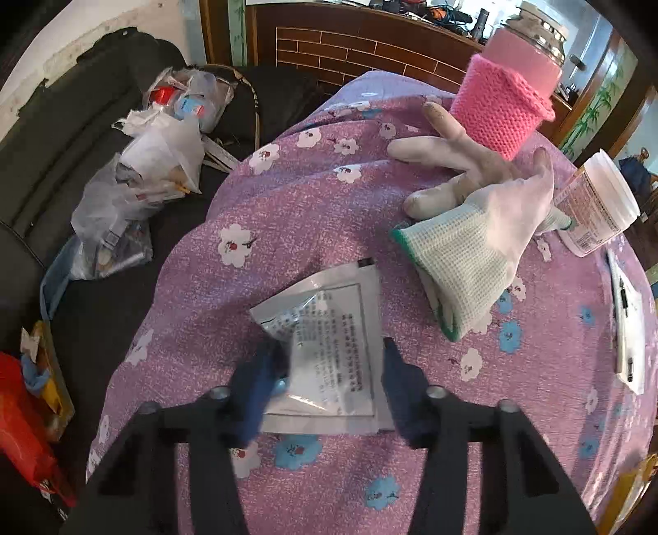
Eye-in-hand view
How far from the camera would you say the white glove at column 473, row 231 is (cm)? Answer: 11.4
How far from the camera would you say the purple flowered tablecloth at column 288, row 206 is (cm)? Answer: 14.3
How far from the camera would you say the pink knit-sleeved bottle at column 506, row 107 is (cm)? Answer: 12.1
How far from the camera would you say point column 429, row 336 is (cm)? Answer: 13.2
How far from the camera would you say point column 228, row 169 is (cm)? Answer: 60.6
